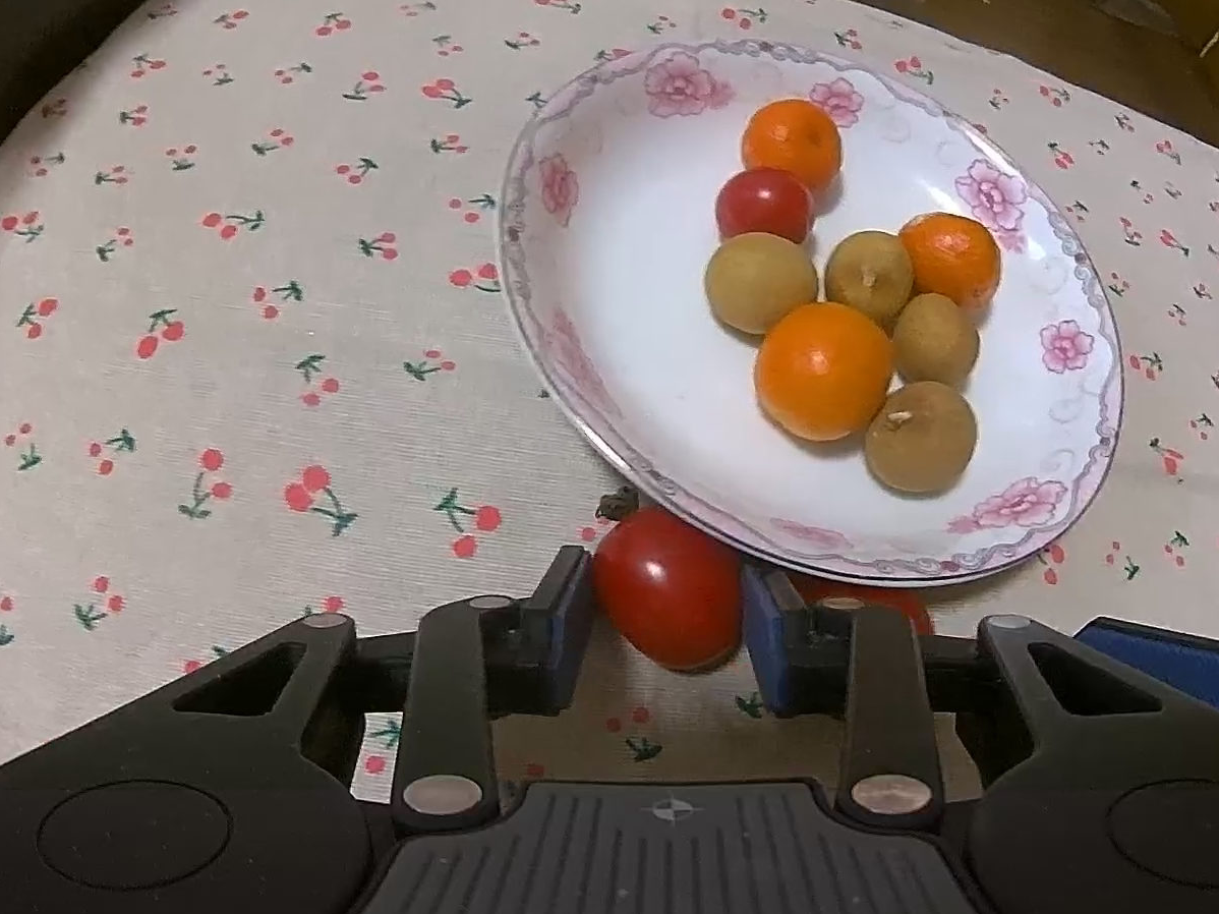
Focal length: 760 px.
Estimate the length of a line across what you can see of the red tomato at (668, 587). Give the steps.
Actual size ≈ 3.4 cm
Opposite edges: (668, 511), (668, 670)
Size in pixels = 670 − 511 = 159 px
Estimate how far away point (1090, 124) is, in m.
0.328
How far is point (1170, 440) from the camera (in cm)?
23.7
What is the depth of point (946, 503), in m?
0.190
